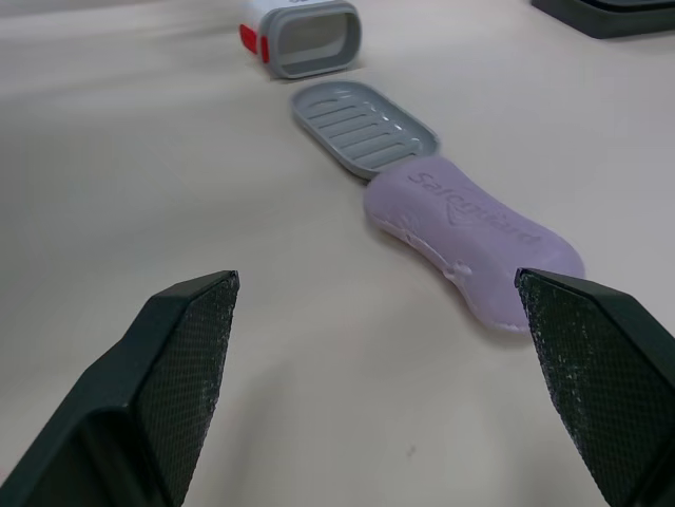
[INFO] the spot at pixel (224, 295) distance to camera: 9 cm.
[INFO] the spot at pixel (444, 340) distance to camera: 15 cm.
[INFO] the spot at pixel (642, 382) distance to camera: 6 cm.
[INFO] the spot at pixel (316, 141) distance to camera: 25 cm.
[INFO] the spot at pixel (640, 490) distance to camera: 6 cm.
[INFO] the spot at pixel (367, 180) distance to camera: 22 cm.
